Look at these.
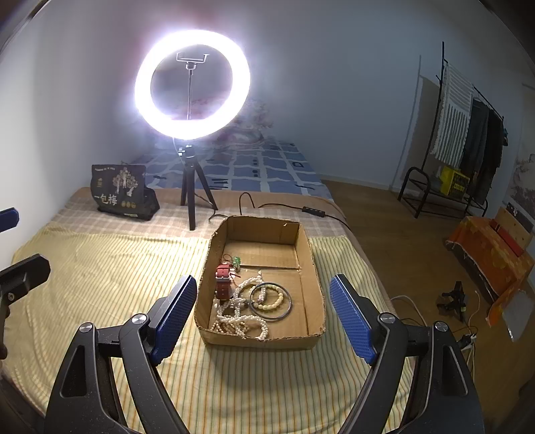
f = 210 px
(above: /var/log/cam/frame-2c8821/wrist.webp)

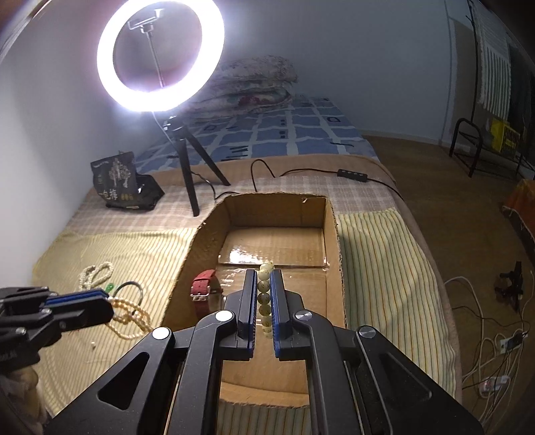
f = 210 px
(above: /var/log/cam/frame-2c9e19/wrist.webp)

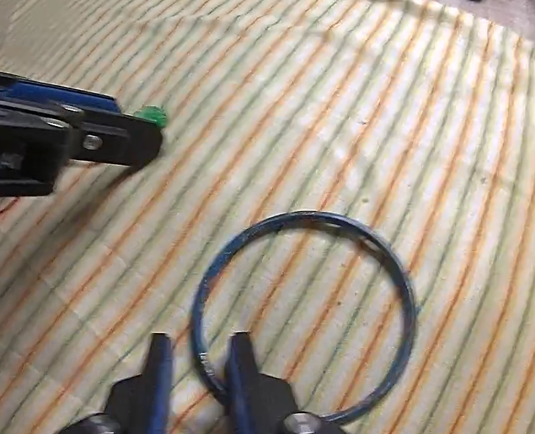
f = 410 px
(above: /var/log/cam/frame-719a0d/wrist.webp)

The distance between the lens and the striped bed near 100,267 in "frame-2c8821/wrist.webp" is 13.1 inches.
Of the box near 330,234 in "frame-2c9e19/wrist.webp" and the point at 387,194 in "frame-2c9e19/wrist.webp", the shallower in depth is the box near 330,234 in "frame-2c9e19/wrist.webp".
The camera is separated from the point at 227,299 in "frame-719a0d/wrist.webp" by 5.1 inches.
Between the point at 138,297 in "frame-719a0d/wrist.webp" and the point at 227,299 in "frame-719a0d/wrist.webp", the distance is 1.2 inches.
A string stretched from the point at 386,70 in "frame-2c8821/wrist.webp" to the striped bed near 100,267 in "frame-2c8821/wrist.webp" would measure 88.8 inches.
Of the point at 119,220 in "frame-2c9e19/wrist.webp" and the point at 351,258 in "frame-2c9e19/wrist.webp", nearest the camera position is the point at 351,258 in "frame-2c9e19/wrist.webp".
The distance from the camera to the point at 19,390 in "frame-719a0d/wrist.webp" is 4.5 inches.
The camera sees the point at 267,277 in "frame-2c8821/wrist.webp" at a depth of 14.9 inches.
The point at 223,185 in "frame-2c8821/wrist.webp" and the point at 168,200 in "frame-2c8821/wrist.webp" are 9.0 inches apart.
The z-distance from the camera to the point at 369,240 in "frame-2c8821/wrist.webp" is 44.2 inches.
